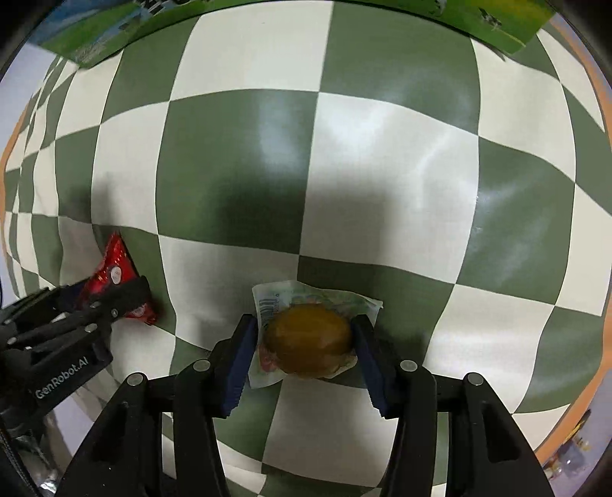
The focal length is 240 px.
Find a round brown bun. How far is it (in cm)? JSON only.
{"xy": [309, 338], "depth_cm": 9.6}
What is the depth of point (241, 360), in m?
0.082
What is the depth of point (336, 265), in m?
0.110
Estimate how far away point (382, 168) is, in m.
0.094
